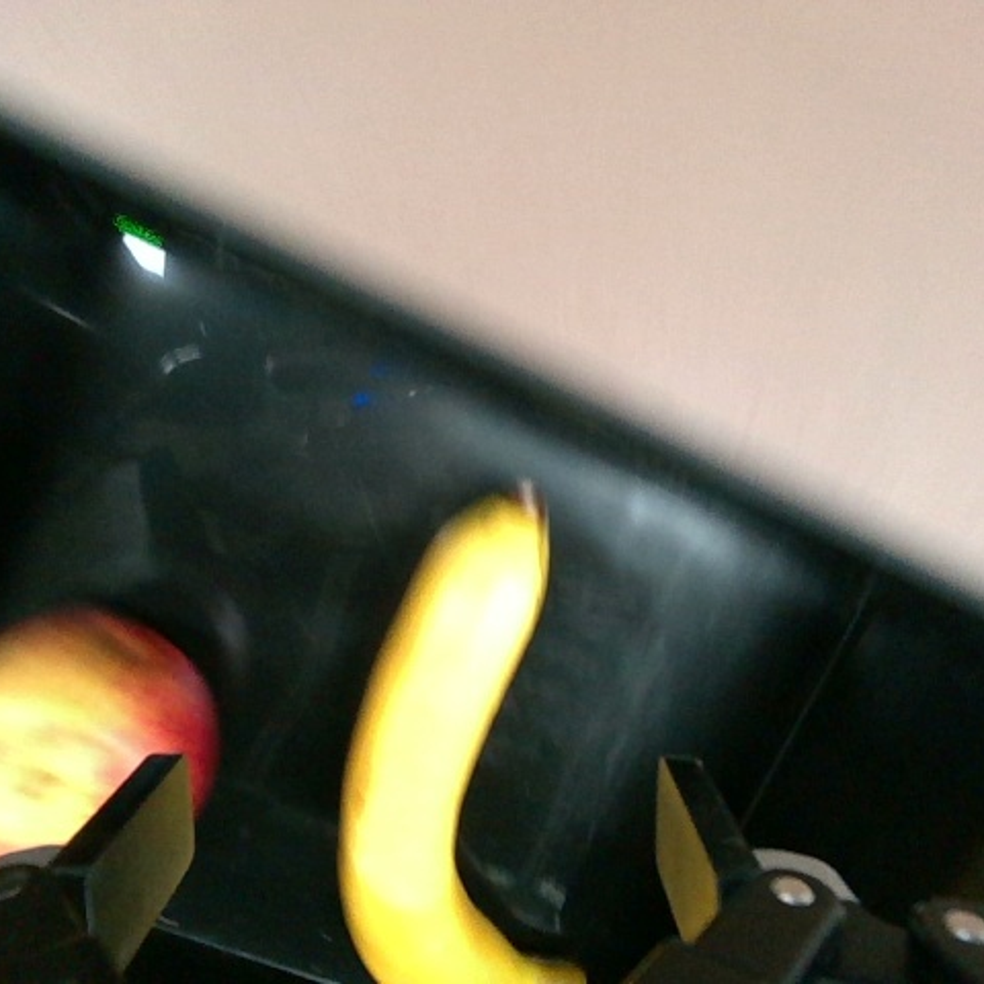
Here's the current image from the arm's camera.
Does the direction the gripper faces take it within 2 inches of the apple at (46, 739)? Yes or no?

no

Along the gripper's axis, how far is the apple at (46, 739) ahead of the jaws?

Estimated 39 millimeters.

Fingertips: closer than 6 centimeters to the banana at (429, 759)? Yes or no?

no

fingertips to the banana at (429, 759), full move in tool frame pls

It's 3 millimeters left, 21 millimeters down and 70 millimeters forward.

